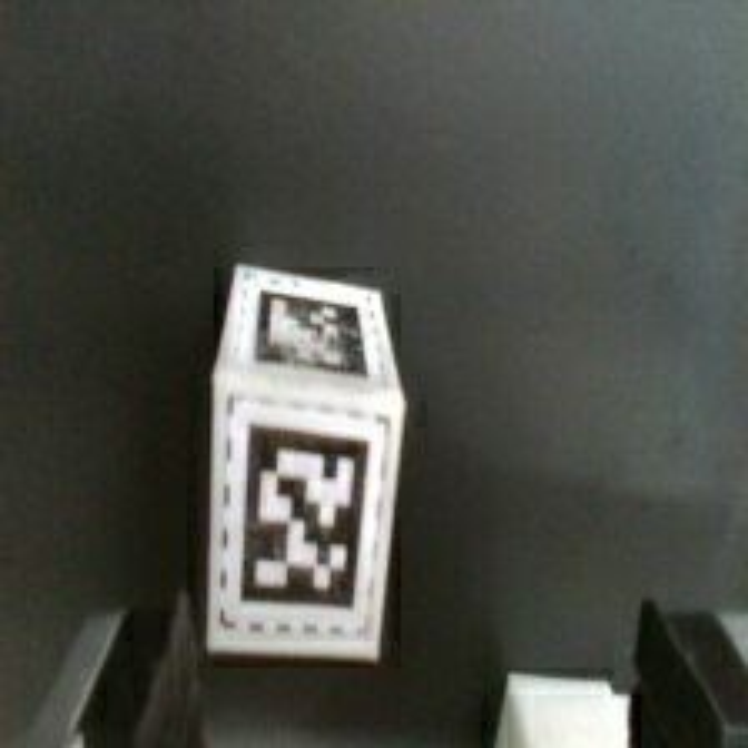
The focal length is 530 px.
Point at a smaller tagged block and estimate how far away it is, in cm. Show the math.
Location: (308, 402)
Edges: (211, 459), (394, 467)
Apparent size = sqrt((394 - 211)^2 + (467 - 459)^2) = 183 px
True size ≈ 3.0 cm
Depth = focal length * true size / apparent size = 530 * 3.0 / 183 = 8.7 cm
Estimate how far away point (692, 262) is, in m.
0.123
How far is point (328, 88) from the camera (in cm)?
10.4
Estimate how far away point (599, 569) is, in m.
0.141
